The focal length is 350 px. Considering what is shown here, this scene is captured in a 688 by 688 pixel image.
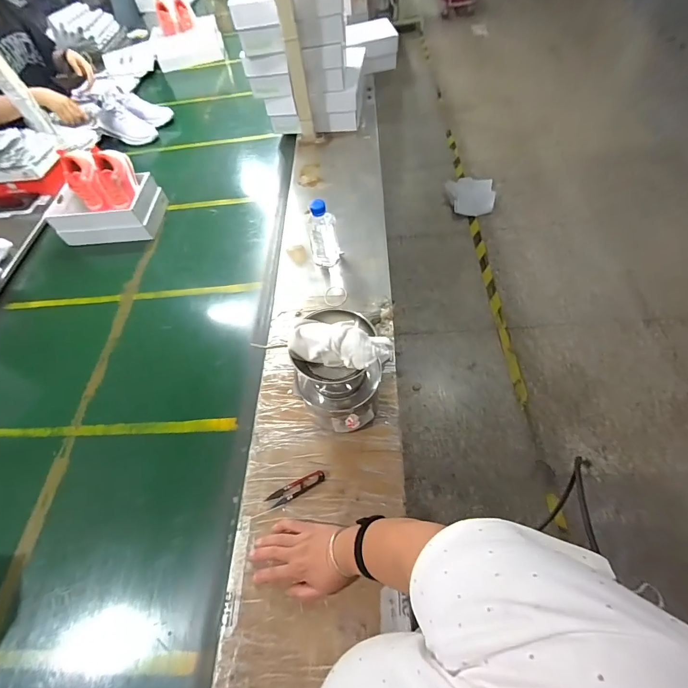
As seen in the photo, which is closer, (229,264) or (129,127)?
(229,264)

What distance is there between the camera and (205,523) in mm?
594

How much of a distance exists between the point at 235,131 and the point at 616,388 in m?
1.853

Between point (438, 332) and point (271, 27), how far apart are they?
1.197 meters

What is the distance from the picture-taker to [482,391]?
145.0 cm

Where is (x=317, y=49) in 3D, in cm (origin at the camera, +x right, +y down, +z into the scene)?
(-7.5, -84.2, 100.7)

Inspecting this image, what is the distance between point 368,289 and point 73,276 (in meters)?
0.924

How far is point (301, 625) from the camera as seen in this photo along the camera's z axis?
0.492m

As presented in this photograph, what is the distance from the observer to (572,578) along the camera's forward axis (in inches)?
7.10

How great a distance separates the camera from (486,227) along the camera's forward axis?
201.3 cm

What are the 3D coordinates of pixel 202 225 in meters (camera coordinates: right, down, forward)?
(-0.414, -0.345, 1.029)

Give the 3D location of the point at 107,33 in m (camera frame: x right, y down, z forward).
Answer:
(-1.249, -1.645, 1.865)

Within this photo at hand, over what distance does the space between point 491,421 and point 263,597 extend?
3.638 feet

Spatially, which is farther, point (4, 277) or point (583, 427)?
point (583, 427)

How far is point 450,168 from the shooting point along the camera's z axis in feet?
7.856

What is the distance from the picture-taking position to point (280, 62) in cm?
104.0

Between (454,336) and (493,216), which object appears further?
(493,216)

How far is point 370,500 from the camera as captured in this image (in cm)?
56.9

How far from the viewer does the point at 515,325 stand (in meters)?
1.583

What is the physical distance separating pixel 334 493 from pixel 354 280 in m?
0.469

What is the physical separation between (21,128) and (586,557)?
67.50 inches

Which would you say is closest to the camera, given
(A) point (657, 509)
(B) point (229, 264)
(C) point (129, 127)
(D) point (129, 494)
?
(D) point (129, 494)

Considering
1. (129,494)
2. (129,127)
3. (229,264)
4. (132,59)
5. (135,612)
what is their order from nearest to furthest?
(135,612) → (129,494) → (229,264) → (129,127) → (132,59)
